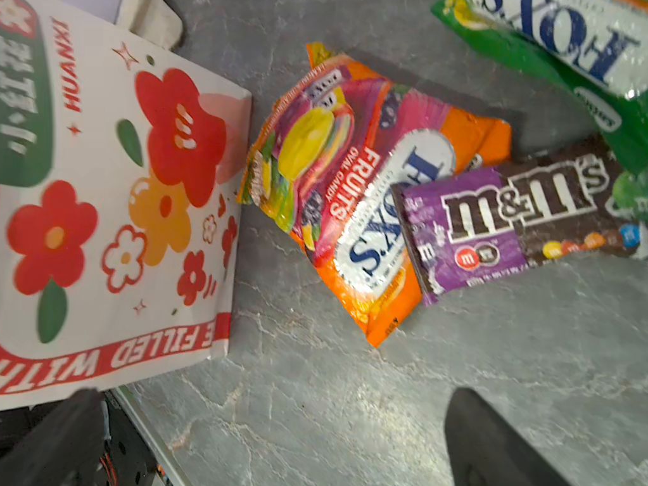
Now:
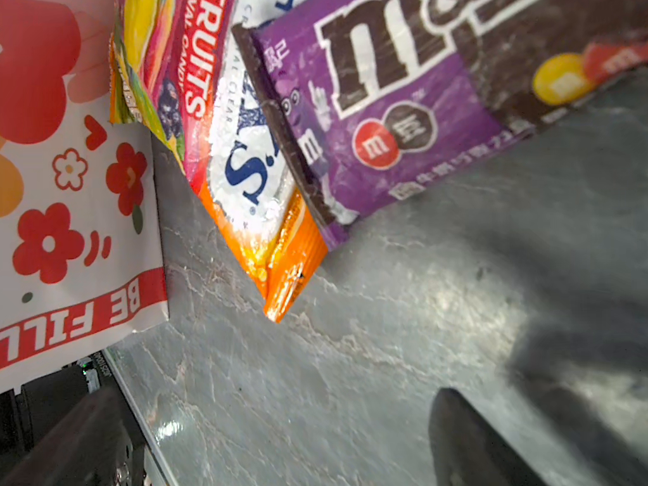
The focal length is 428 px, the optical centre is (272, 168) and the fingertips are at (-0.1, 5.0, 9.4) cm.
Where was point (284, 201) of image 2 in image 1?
[390, 277]
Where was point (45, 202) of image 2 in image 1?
[196, 248]
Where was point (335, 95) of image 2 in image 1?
[449, 231]
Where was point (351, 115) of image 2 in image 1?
[457, 242]
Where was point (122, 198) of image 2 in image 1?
[225, 254]
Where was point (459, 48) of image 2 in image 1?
[515, 228]
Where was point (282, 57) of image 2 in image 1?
[418, 206]
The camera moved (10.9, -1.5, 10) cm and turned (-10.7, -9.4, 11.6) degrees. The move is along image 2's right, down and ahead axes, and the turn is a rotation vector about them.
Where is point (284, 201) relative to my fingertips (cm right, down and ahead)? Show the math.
In image 1: (390, 277)
Lens distortion: small
With the camera's turn undone = (390, 277) rotated by (10.7, 9.4, -11.6) degrees = (478, 166)
Shift in x = 478 - 284 = 194 px
Pixels from centre = 478 - 272 = 206 px
Depth = (focal length * move right - pixels from centre * move ahead) / shift = (428 * 10.9 - 206 * 10) / 194 = (4665.2 - 2060) / 194 = 2605.2 / 194 = 13.4 cm
Right of the camera = (x - centre x) * depth / focal length = (284 - 272) * 13.4 / 428 = 0.4 cm
Down from the camera = (y - centre y) * depth / focal length = (201 - 168) * 13.4 / 428 = 1.0 cm
From the fingertips = (right, down, depth) - fingertips = (0.4, 1.0, 13.4) - (-0.1, 5.0, 9.4) = (0.5, -4.0, 4.0) cm
Would closing now pinch that exact spot? no
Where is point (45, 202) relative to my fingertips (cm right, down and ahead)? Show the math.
In image 1: (196, 248)
Lens distortion: small
With the camera's turn undone = (196, 248) rotated by (10.7, 9.4, -11.6) degrees = (277, 173)
Shift in x = 277 - 45 = 232 px
Pixels from centre = 277 - 272 = 5 px
Depth = (focal length * move right - pixels from centre * move ahead) / shift = (428 * 10.9 - 5 * 10) / 232 = (4665.2 - 50) / 232 = 4615.2 / 232 = 19.9 cm
Right of the camera = (x - centre x) * depth / focal length = (45 - 272) * 19.9 / 428 = -10.6 cm
Down from the camera = (y - centre y) * depth / focal length = (202 - 168) * 19.9 / 428 = 1.6 cm
From the fingertips = (right, down, depth) - fingertips = (-10.6, 1.6, 19.9) - (-0.1, 5.0, 9.4) = (-10.5, -3.4, 10.5) cm
Would closing now pinch that exact spot? no
